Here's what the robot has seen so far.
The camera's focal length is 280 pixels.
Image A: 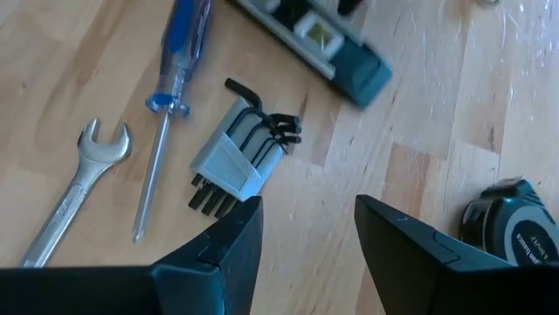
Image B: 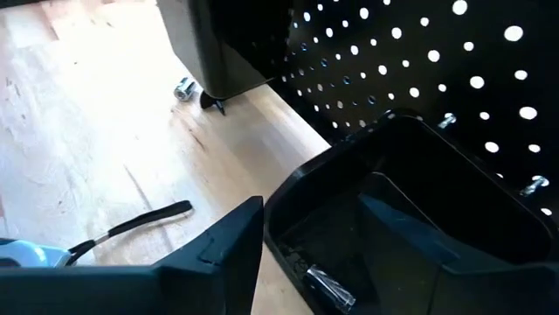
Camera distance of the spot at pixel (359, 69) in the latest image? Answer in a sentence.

The camera sees the spot at pixel (359, 69) in the latest image at a depth of 196 mm.

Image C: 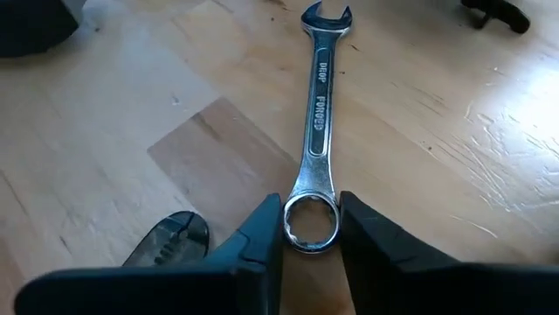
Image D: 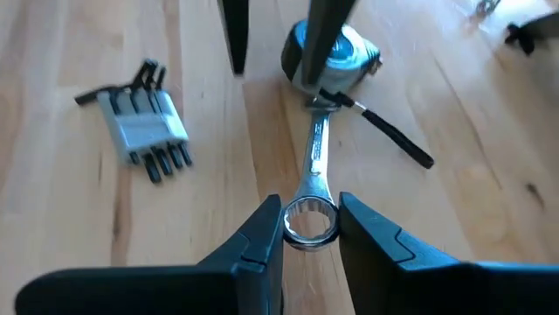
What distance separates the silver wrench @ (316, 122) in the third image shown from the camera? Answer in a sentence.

The photo places the silver wrench @ (316, 122) in the third image shown at a depth of 104 mm.

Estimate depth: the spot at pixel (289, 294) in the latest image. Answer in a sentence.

The z-distance from the camera to the spot at pixel (289, 294) in the latest image is 160 mm.

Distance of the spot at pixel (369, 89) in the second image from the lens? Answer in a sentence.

In camera coordinates, the spot at pixel (369, 89) in the second image has a depth of 198 mm.

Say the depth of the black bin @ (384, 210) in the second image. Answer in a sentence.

Along the camera's viewing axis, the black bin @ (384, 210) in the second image is 89 mm out.

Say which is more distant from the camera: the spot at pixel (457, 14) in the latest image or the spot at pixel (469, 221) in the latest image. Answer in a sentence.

Looking at the spot at pixel (457, 14) in the latest image and the spot at pixel (469, 221) in the latest image, the one further back is the spot at pixel (457, 14) in the latest image.

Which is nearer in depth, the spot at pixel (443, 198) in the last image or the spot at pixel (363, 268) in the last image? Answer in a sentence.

Measured from the camera, the closer of the spot at pixel (443, 198) in the last image and the spot at pixel (363, 268) in the last image is the spot at pixel (363, 268) in the last image.

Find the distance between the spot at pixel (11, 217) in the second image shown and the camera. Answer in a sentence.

The spot at pixel (11, 217) in the second image shown sits 213 mm from the camera.

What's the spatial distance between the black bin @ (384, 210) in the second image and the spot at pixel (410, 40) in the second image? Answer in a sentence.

The actual distance between the black bin @ (384, 210) in the second image and the spot at pixel (410, 40) in the second image is close to 111 mm.

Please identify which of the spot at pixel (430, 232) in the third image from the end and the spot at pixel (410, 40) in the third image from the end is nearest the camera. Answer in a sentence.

Looking at the spot at pixel (430, 232) in the third image from the end and the spot at pixel (410, 40) in the third image from the end, the camera sits closer to the spot at pixel (430, 232) in the third image from the end.

